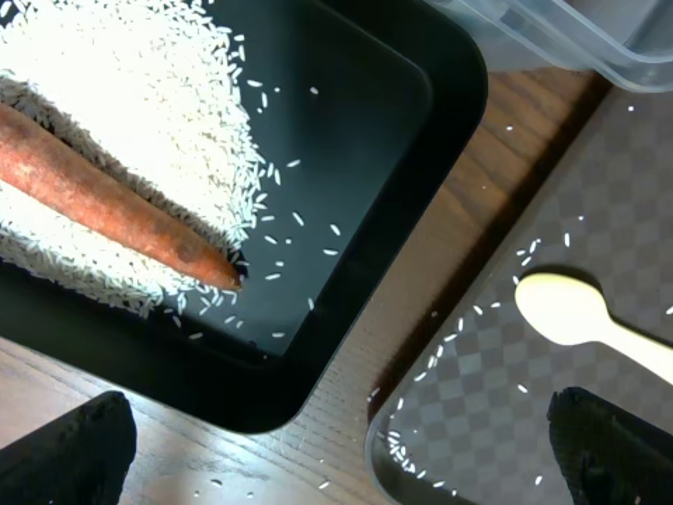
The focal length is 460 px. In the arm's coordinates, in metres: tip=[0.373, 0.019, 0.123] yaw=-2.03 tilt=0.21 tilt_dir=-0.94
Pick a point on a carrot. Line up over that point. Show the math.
Carrot: pixel (0, 140)
Spot straight below the gripper: (310, 252)
Error right in the picture ≈ -0.116 m
Error up in the picture ≈ 0.053 m
Picture right, in the arm's axes = (cos(yaw), sin(yaw)) = (cos(-2.03), sin(-2.03)) = (-0.443, -0.896)
Picture up, in the arm's axes = (-sin(yaw), cos(yaw)) = (0.896, -0.443)
Move = error right × picture right + error up × picture up = -0.116 × (-0.443, -0.896) + 0.053 × (0.896, -0.443) = (0.099, 0.080) m
Goal = tip + move = (0.373, 0.019) + (0.099, 0.080) = (0.472, 0.099) m
Distance to move = √(0.099² + 0.080²) = 0.127 m
Lined up already (within 0.02 m)? 0.127 ≥ 0.02, so no
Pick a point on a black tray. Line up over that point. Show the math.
Black tray: pixel (377, 133)
Spot straight below the gripper: (310, 252)
Error right in the picture ≈ 0.031 m
Error up in the picture ≈ 0.055 m
Picture right, in the arm's axes = (cos(yaw), sin(yaw)) = (cos(-2.03), sin(-2.03)) = (-0.443, -0.896)
Picture up, in the arm's axes = (-sin(yaw), cos(yaw)) = (0.896, -0.443)
Move = error right × picture right + error up × picture up = 0.031 × (-0.443, -0.896) + 0.055 × (0.896, -0.443) = (0.036, -0.052) m
Goal = tip + move = (0.373, 0.019) + (0.036, -0.052) = (0.409, -0.033) m
Distance to move = √(0.036² + (-0.052)²) = 0.063 m
Lined up already (within 0.02 m)? 0.063 ≥ 0.02, so no
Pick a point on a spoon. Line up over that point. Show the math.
Spoon: pixel (561, 303)
Spot straight below the gripper: (310, 252)
Error right in the picture ≈ 0.130 m
Error up in the picture ≈ -0.029 m
Picture right, in the arm's axes = (cos(yaw), sin(yaw)) = (cos(-2.03), sin(-2.03)) = (-0.443, -0.896)
Picture up, in the arm's axes = (-sin(yaw), cos(yaw)) = (0.896, -0.443)
Move = error right × picture right + error up × picture up = 0.130 × (-0.443, -0.896) + (-0.029) × (0.896, -0.443) = (-0.084, -0.104) m
Goal = tip + move = (0.373, 0.019) + (-0.084, -0.104) = (0.289, -0.085) m
Distance to move = √((-0.084)² + (-0.104)²) = 0.134 m
Lined up already (within 0.02 m)? 0.134 ≥ 0.02, so no
